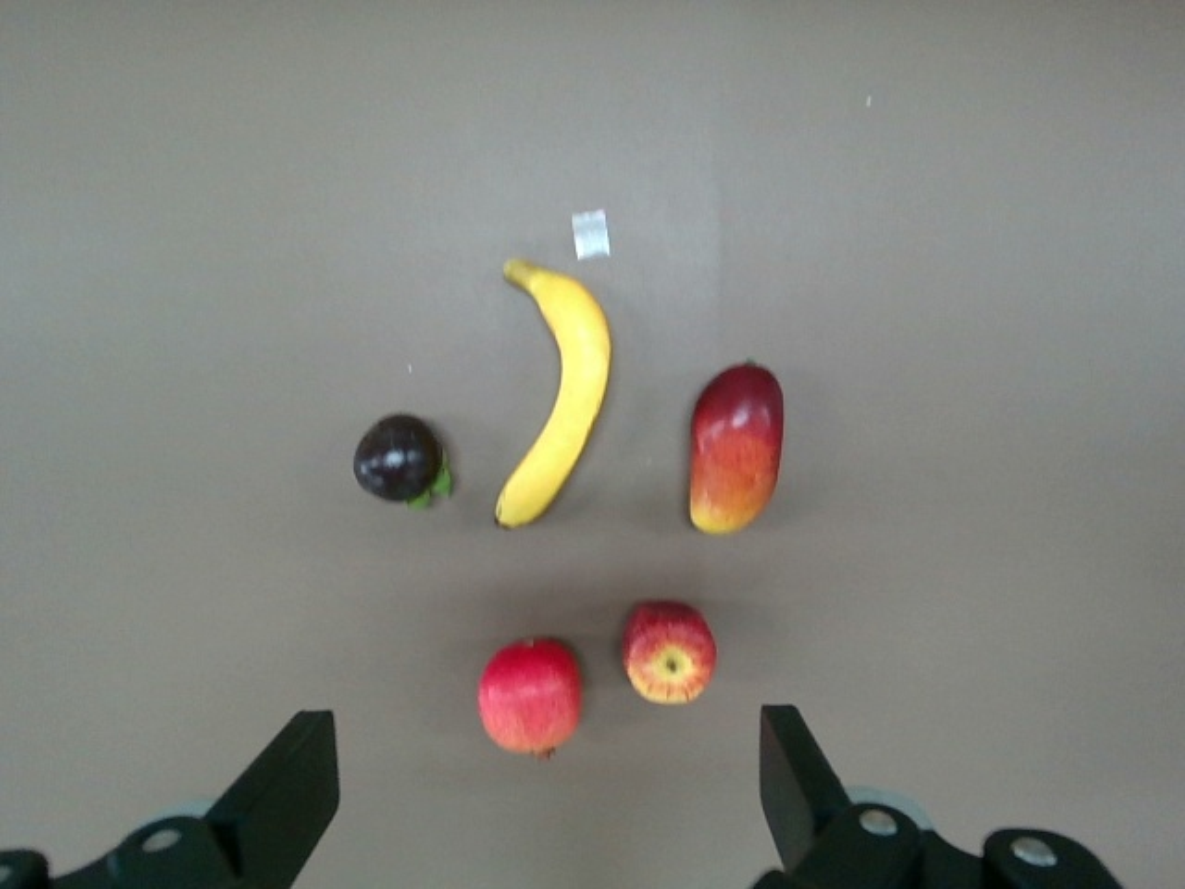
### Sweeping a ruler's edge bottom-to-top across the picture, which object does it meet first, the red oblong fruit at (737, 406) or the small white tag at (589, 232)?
the red oblong fruit

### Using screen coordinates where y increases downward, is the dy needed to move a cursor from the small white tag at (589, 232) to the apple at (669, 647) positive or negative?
positive

